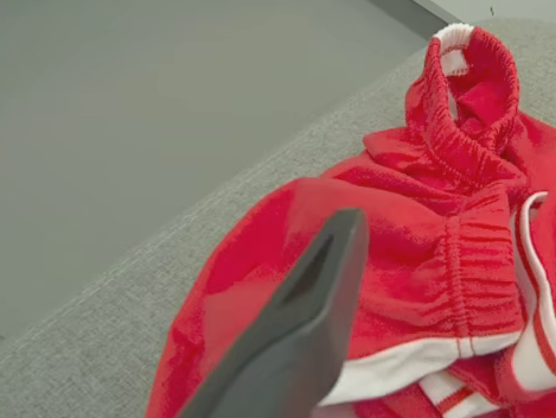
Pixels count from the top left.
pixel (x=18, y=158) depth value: 28.2 inches.
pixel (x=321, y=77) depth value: 30.0 inches.
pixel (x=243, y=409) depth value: 2.9 inches.
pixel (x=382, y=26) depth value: 30.9 inches.
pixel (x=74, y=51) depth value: 32.4 inches.
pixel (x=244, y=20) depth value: 32.6 inches.
